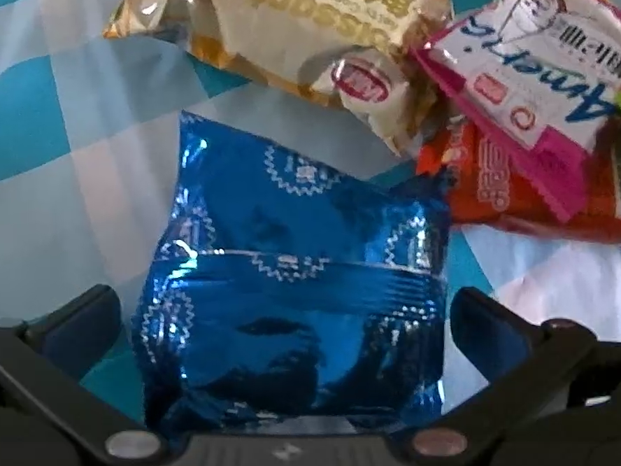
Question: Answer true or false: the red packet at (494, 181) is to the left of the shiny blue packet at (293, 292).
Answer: false

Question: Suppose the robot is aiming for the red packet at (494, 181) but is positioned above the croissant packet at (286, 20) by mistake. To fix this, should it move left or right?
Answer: right

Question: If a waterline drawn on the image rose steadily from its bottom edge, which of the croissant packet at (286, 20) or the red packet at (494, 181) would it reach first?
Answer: the red packet

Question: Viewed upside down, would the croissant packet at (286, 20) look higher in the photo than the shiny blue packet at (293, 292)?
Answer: no

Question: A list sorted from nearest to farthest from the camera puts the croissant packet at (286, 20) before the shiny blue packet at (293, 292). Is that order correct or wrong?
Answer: wrong

